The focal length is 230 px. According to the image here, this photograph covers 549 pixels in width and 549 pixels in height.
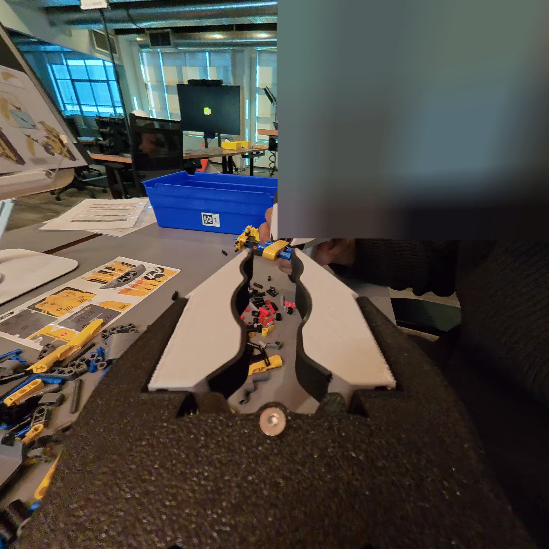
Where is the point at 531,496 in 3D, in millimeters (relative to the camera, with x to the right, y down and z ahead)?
(188, 163, 169)

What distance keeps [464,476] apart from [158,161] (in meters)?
2.409

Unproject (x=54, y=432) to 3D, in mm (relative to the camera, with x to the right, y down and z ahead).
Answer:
(-157, 113, 164)

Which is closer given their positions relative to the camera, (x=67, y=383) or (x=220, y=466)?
(x=220, y=466)

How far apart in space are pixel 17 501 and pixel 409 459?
0.743 ft

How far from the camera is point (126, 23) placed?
4.577 meters

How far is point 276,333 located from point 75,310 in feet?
0.844

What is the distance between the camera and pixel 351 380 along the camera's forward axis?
0.211 feet

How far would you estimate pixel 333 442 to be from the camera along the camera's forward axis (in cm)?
4.9

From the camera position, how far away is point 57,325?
0.268 metres

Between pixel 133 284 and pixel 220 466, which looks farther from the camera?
pixel 133 284

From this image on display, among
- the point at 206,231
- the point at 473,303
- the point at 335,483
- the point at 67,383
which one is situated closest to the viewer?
the point at 335,483

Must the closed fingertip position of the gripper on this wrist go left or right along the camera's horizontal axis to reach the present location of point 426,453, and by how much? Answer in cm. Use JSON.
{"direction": "right", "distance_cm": 3.3}

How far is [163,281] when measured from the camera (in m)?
0.362

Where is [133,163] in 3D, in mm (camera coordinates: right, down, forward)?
(-1110, -876, 1813)

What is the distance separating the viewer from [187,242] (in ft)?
1.609

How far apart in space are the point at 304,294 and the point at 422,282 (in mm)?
338

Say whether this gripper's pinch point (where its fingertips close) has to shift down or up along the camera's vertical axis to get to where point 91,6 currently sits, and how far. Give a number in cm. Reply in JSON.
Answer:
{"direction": "up", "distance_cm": 181.8}

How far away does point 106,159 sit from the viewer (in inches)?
77.67

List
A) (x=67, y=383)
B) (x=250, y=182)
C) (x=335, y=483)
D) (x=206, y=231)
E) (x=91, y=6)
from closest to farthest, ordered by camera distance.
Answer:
(x=335, y=483) < (x=67, y=383) < (x=206, y=231) < (x=250, y=182) < (x=91, y=6)

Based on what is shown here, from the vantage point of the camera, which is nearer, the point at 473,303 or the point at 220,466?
the point at 220,466

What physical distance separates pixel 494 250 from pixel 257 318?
10.32 inches

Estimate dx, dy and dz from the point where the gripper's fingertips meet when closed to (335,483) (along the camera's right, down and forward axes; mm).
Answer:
(11, 53, -110)

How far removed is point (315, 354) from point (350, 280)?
34.8 cm

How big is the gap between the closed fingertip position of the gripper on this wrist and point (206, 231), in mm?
439

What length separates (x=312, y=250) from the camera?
233 millimetres

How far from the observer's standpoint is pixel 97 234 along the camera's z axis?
50.2 cm
